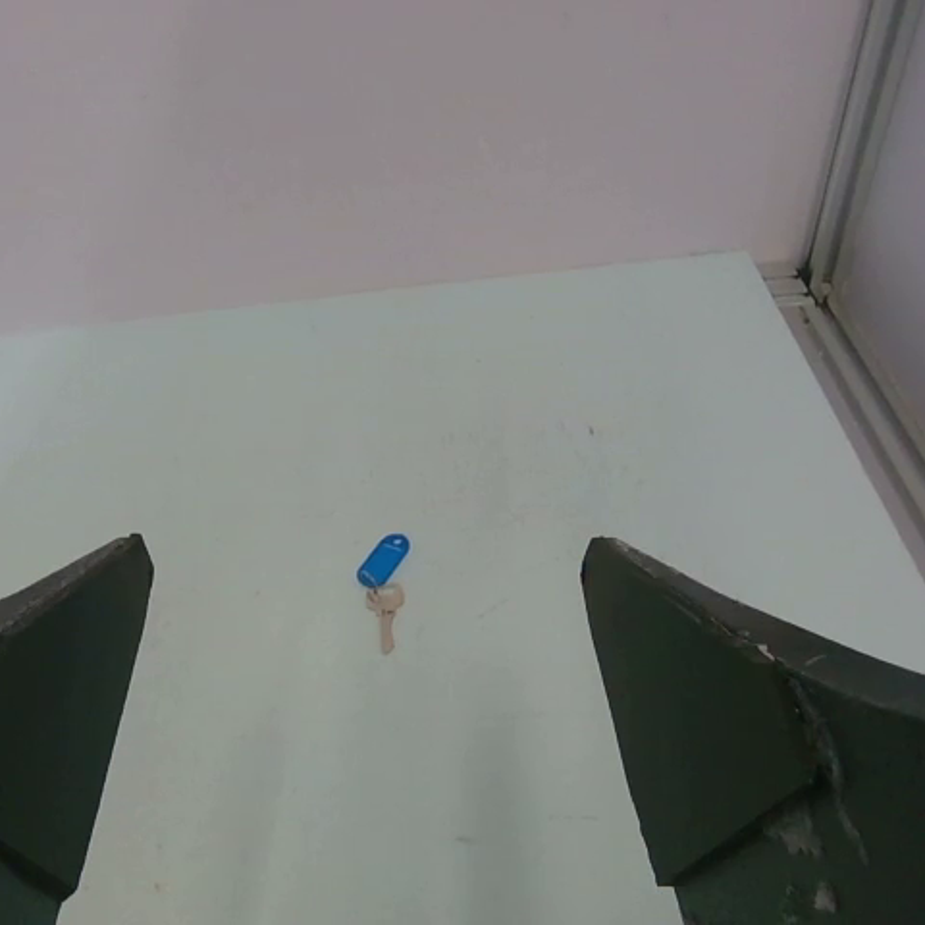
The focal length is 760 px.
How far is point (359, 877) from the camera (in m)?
0.38
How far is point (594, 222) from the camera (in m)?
0.71
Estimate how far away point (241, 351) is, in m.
0.74
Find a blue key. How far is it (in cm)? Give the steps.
Position in the image: (386, 557)
Edges: (364, 586), (403, 535)
Apparent span = √((403 − 364)² + (586 − 535)²) = 64 px
True span ≈ 4.6 cm
Depth = focal length × true span / apparent span = 760 × 4.6 / 64 = 54.6 cm
